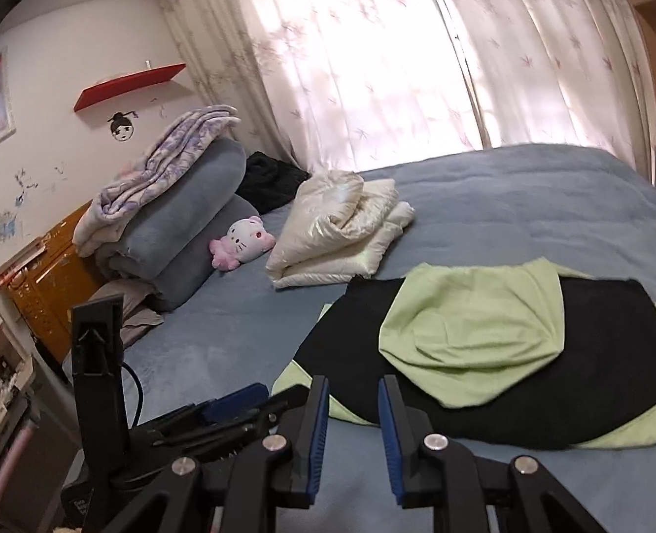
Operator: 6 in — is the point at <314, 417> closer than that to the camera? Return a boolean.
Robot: True
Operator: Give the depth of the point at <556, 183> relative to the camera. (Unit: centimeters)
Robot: The point at <556, 183> is at a depth of 66.7 cm.
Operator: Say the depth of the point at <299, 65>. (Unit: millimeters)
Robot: From the lens, the point at <299, 65> is about 1289 mm away.
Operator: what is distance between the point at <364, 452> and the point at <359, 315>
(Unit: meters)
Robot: The 3D distance between the point at <364, 452> and the point at <359, 315> comes to 0.235 m.
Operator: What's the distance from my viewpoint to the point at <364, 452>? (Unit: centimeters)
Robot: The z-distance from the camera to the point at <364, 452> is 28.7 cm.
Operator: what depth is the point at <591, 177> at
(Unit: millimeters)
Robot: The point at <591, 177> is at a depth of 622 mm.
